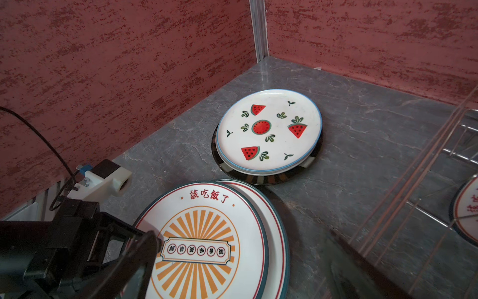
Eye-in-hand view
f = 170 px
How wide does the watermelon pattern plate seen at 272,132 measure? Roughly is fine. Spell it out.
eight inches

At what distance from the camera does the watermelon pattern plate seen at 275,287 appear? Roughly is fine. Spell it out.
eight inches

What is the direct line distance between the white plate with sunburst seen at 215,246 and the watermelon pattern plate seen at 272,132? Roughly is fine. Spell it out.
eight inches

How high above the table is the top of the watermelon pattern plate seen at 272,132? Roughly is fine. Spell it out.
two inches

